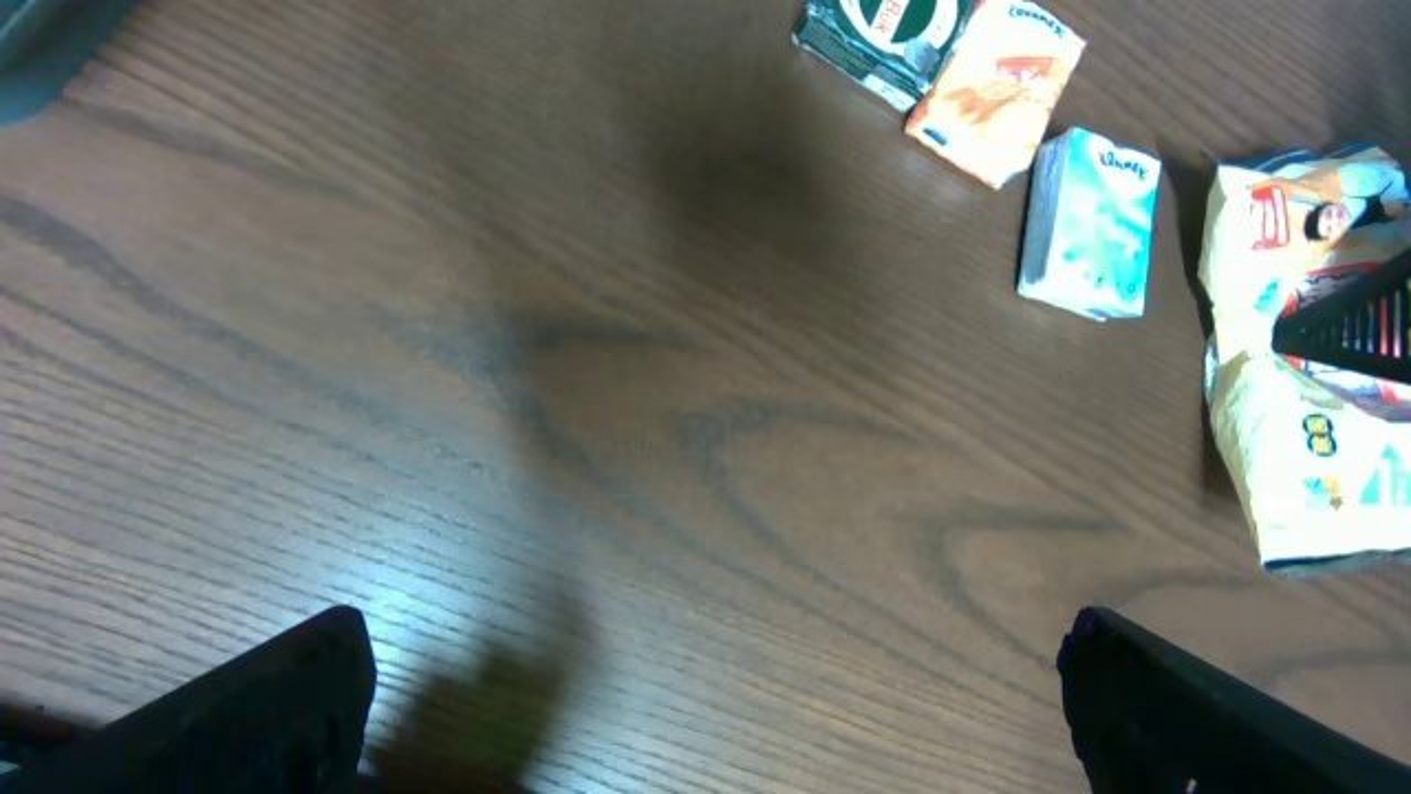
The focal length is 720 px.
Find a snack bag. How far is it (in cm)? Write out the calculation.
Position in the image: (982, 113)
Endpoints: (951, 58), (1047, 116)
Size in pixels = √((1047 − 951)² + (116 − 58)²) = 112 px
Actual size ≈ 5.0 cm
Distance from the camera = focal length × actual size / size in pixels = 720 × 5.0 / 112 = 32.1 cm
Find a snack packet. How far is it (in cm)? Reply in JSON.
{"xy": [885, 40], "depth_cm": 29.0}
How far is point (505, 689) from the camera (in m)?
0.261
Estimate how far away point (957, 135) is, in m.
0.304
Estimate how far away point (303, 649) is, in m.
0.083
